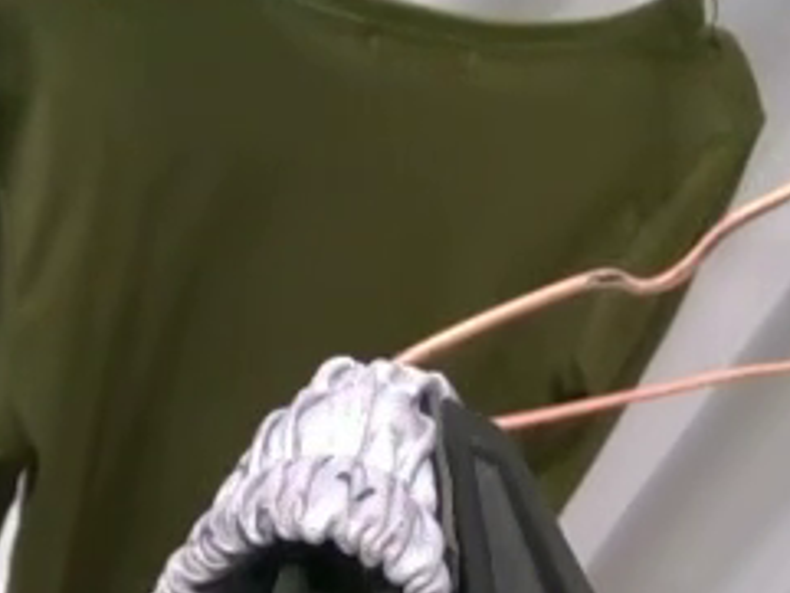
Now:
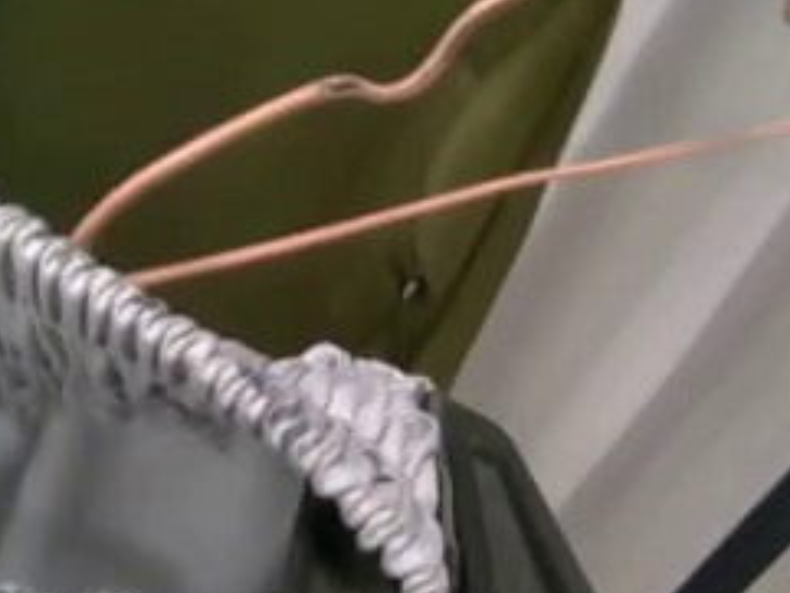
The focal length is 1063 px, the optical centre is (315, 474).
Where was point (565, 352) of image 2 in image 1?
[723, 532]
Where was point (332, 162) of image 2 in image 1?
[541, 339]
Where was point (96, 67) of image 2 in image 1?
[340, 241]
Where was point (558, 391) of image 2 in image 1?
[713, 571]
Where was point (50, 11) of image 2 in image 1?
[308, 191]
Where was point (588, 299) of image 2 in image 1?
[750, 482]
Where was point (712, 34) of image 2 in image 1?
out of view
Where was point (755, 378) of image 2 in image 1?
out of view
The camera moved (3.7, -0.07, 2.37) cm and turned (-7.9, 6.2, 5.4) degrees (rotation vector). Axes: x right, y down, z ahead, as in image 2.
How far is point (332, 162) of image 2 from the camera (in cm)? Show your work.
Match in image 1: (541, 339)
Lens distortion: small
Corrected for the turn = (541, 339) rotated by (7.9, -6.2, -5.4) degrees = (407, 174)
Disparity in x = 407 − 332 = 75 px
Pixels from centre = 407 − 315 = 92 px
Depth = (focal length × move right − pixels from centre × move ahead) / disparity = (1063 × 3.7 − 92 × 2.37) / 75 = (3933.1 − 218.04) / 75 = 3715.06 / 75 = 49.5 cm
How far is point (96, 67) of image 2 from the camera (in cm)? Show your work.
Match in image 1: (340, 241)
Lens distortion: small
Corrected for the turn = (340, 241) rotated by (7.9, -6.2, -5.4) degrees = (193, 84)
Disparity in x = 193 − 96 = 97 px
Pixels from centre = 193 − 315 = -122 px
Depth = (focal length × move right − pixels from centre × move ahead) / disparity = (1063 × 3.7 − (-122) × 2.37) / 97 = (3933.1 − (-289.14)) / 97 = 4222.24 / 97 = 43.5 cm
